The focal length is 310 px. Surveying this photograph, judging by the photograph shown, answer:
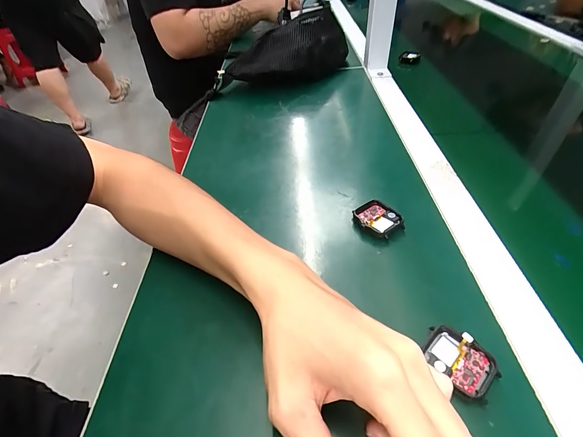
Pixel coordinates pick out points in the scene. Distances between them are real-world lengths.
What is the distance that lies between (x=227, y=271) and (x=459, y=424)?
0.563ft

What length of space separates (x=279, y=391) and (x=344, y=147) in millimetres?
332

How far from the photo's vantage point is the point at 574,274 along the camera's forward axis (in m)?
1.078

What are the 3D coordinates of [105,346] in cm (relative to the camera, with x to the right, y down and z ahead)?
(-62.7, 43.0, 105.7)

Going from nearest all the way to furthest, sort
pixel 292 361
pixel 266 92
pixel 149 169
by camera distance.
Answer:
pixel 292 361 → pixel 149 169 → pixel 266 92

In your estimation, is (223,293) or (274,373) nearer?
(274,373)

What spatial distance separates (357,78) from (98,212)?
1.480 meters

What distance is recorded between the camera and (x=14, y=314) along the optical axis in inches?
45.36

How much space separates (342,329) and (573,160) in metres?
1.333

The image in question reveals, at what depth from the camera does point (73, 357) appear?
3.418 ft

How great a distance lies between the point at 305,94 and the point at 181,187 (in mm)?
351

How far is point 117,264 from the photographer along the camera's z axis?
1286 mm

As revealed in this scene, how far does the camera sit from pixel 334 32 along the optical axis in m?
0.589

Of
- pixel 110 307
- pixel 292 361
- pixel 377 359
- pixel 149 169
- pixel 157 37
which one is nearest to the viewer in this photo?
pixel 377 359

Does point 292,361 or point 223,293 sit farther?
point 223,293

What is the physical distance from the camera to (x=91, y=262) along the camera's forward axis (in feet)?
4.270

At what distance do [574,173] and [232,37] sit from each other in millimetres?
1228

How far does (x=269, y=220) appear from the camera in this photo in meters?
0.338

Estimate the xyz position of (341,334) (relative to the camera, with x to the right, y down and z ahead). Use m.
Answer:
(0.028, 0.065, 0.176)

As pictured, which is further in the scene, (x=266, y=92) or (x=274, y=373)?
(x=266, y=92)

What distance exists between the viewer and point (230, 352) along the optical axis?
23.5 cm

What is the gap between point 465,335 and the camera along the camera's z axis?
0.219 metres

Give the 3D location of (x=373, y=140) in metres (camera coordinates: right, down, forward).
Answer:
(0.114, -0.110, 0.437)
